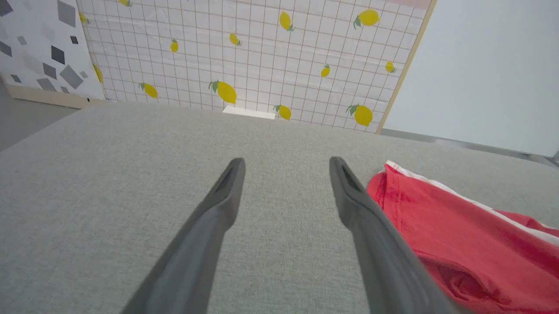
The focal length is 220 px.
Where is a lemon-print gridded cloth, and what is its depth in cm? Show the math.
Position in the image: (307, 56)
Edge pixels: (84, 32), (402, 69)
Span in pixels = √((402 - 84)² + (69 - 32)²) = 320 px
Real span ≈ 114.6 cm
Depth = focal length · real span / span in pixels = 220 · 114.6 / 320 = 78.8 cm
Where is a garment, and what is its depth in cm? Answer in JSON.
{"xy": [486, 250], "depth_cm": 21.1}
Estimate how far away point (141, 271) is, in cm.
16.3
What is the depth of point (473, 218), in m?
0.24
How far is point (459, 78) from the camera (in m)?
0.90
